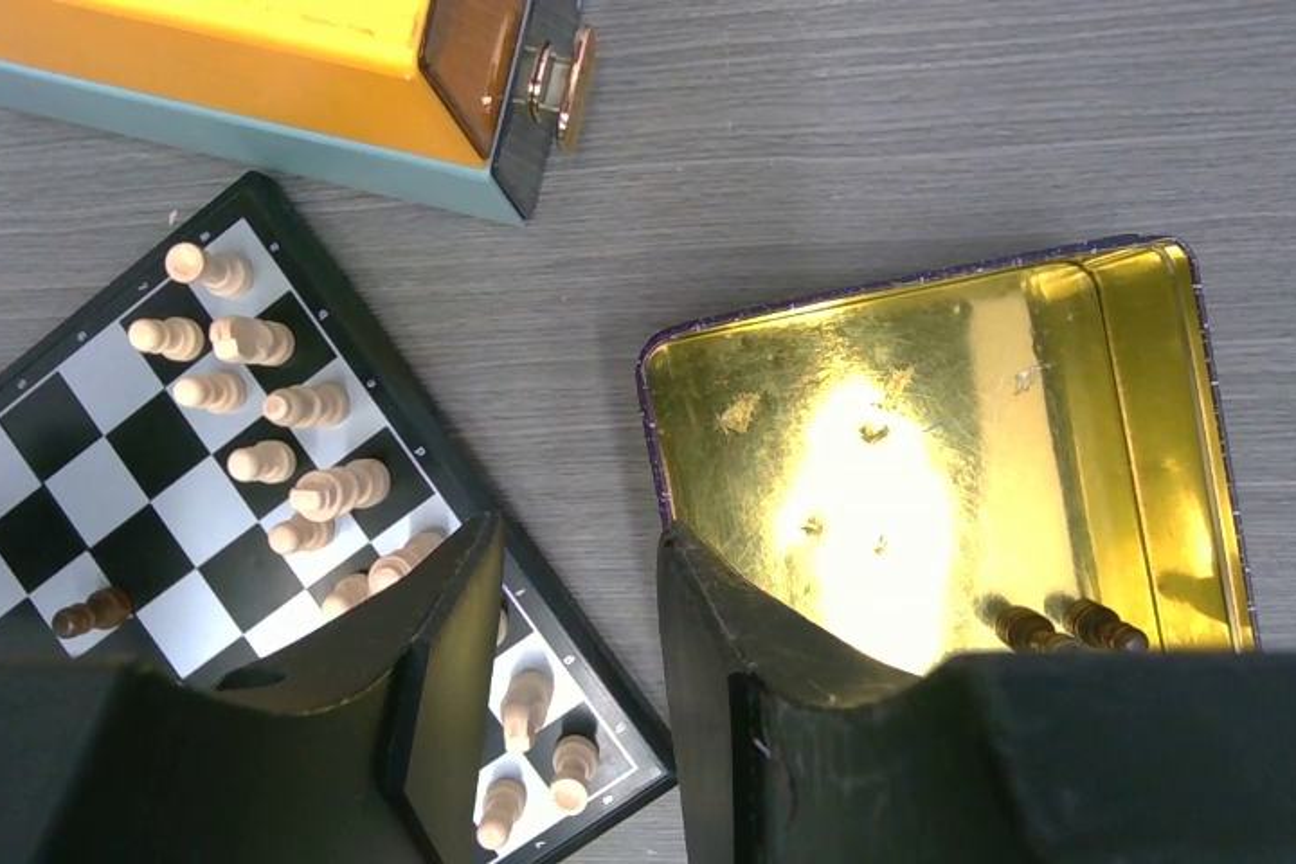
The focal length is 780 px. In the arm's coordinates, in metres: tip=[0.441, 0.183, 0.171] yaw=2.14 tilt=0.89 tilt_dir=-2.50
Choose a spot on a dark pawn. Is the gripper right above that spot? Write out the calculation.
Dark pawn: at (103, 611)
Spot straight below the gripper: (615, 493)
Error right in the image ~ -0.192 m
Error up in the image ~ -0.044 m
Image right, in the arm's axes = (cos(yaw), sin(yaw)) = (cos(2.14), sin(2.14)) = (-0.539, 0.842)
Image up, in the arm's axes = (-sin(yaw), cos(yaw)) = (-0.842, -0.539)
Move = error right * image right + error up * image up = -0.192 * (-0.539, 0.842) + (-0.044) * (-0.842, -0.539) = (0.141, -0.138) m
New position = tip + move = (0.441, 0.183) + (0.141, -0.138) = (0.582, 0.045) m
Distance to move = sqrt(0.141**2 + (-0.138)**2) = 0.197 m
Lined up (within 0.02 m)? 0.197 >= 0.02, so no
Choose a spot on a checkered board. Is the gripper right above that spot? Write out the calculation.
Checkered board: at (62, 495)
Spot straight below the gripper: (615, 493)
Error right in the image ~ -0.216 m
Error up in the image ~ -0.002 m
Image right, in the arm's axes = (cos(yaw), sin(yaw)) = (cos(2.14), sin(2.14)) = (-0.539, 0.842)
Image up, in the arm's axes = (-sin(yaw), cos(yaw)) = (-0.842, -0.539)
Move = error right * image right + error up * image up = -0.216 * (-0.539, 0.842) + (-0.002) * (-0.842, -0.539) = (0.118, -0.181) m
New position = tip + move = (0.441, 0.183) + (0.118, -0.181) = (0.559, 0.002) m
Distance to move = sqrt(0.118**2 + (-0.181)**2) = 0.216 m
Lined up (within 0.02 m)? 0.216 >= 0.02, so no
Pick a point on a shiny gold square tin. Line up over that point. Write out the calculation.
Shiny gold square tin: at (935, 436)
Spot straight below the gripper: (615, 493)
Error right in the image ~ 0.118 m
Error up in the image ~ 0.022 m
Image right, in the arm's axes = (cos(yaw), sin(yaw)) = (cos(2.14), sin(2.14)) = (-0.539, 0.842)
Image up, in the arm's axes = (-sin(yaw), cos(yaw)) = (-0.842, -0.539)
Move = error right * image right + error up * image up = 0.118 * (-0.539, 0.842) + 0.022 * (-0.842, -0.539) = (-0.082, 0.087) m
New position = tip + move = (0.441, 0.183) + (-0.082, 0.087) = (0.359, 0.270) m
Distance to move = sqrt((-0.082)**2 + 0.087**2) = 0.120 m
Already lined up (within 0.02 m)? 0.120 >= 0.02, so no
